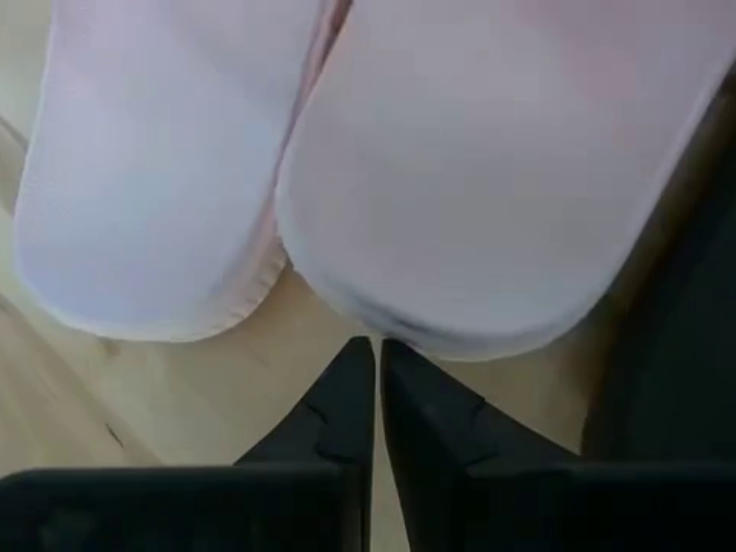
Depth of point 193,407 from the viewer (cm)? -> 14 centimetres.
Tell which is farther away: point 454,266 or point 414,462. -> Point 454,266.
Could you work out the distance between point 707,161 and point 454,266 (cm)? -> 7 centimetres.
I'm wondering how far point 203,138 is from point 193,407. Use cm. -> 7 centimetres.
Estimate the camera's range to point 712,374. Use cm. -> 11 centimetres.
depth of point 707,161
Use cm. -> 12 centimetres.
